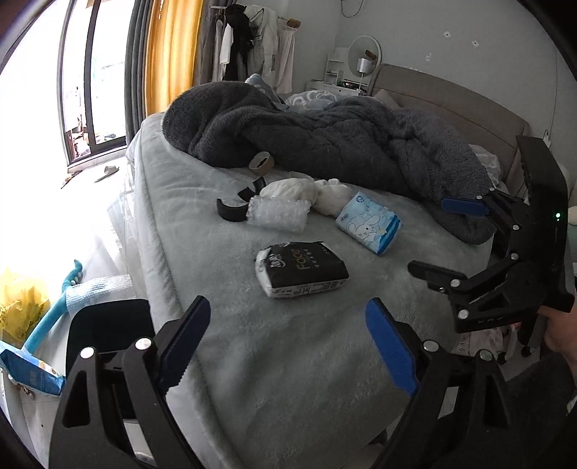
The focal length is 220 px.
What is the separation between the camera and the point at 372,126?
0.474 metres

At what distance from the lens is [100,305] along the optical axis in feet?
0.971

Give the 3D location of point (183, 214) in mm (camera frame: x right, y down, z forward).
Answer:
(-135, -32, 270)

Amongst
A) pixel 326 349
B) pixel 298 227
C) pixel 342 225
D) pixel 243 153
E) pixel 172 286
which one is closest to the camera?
pixel 326 349

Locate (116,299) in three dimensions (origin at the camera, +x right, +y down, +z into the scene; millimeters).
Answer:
(-592, 209, 582)

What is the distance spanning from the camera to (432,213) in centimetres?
37.9

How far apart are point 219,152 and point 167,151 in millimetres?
198

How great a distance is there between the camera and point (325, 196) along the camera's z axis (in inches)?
11.51

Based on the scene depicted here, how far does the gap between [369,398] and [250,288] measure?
0.137 m

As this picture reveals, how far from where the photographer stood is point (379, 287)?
0.684 ft

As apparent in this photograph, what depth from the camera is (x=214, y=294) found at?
0.183 metres

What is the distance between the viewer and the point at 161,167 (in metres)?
0.393

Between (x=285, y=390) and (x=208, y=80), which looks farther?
(x=208, y=80)

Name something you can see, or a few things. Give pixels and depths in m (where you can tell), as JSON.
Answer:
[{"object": "brown headboard", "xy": [450, 101], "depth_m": 1.165}, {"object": "black tissue pack", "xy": [301, 269], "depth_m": 0.181}, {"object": "yellow plastic bag", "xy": [21, 307]}, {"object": "tape roll", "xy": [261, 160], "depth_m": 0.406}, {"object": "big fluffy dark grey blanket", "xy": [343, 137], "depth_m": 0.434}, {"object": "round mirror", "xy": [364, 52]}]

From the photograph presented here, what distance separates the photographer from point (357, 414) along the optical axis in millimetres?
120

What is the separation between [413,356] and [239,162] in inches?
16.56

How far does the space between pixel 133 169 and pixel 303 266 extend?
1.733 metres

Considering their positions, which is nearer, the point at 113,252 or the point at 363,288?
the point at 363,288
